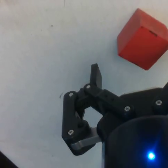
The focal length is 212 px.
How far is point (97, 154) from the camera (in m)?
0.52
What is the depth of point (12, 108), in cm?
41.9
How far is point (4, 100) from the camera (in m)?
0.41
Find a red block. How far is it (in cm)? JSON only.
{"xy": [145, 39], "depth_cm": 25.2}
